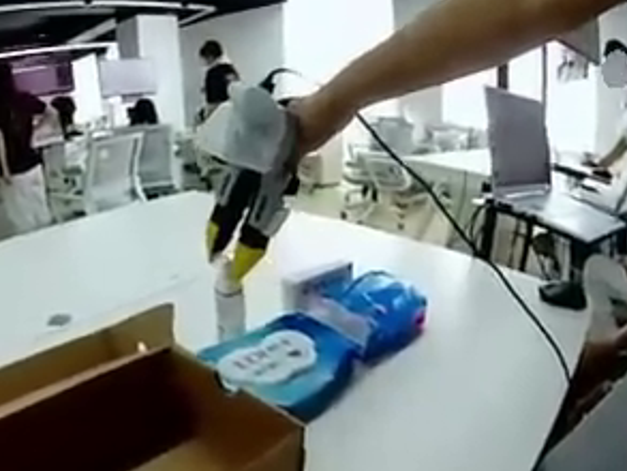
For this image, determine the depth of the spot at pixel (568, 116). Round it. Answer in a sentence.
I'd estimate 4.0 m.
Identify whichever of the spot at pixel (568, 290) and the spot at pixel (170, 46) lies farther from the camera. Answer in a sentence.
The spot at pixel (170, 46) is further away.
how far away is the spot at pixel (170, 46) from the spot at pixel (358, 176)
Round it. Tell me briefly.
About 4.3 m apart.
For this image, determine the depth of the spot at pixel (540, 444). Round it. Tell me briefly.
About 0.4 m from the camera.
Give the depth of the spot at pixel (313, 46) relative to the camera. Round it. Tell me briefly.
Depth: 5.9 m.
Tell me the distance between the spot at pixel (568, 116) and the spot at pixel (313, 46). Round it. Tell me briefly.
approx 3.4 m
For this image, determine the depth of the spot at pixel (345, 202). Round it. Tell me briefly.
4.8 m, roughly.
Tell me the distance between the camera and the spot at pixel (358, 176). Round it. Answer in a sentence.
It's 4.2 m away.
